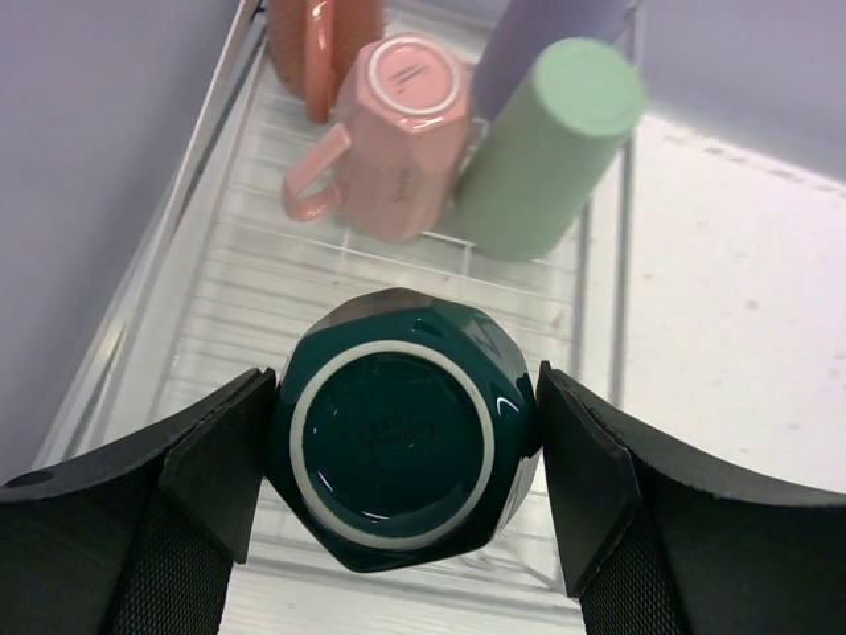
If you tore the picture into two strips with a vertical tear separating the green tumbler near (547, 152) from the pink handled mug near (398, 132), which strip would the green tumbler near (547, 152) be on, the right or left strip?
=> right
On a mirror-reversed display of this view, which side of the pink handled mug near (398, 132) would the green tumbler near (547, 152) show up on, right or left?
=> left
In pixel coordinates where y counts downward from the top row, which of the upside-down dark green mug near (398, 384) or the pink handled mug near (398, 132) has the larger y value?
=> the upside-down dark green mug
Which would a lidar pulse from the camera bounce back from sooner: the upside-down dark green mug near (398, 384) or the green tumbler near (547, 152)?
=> the upside-down dark green mug
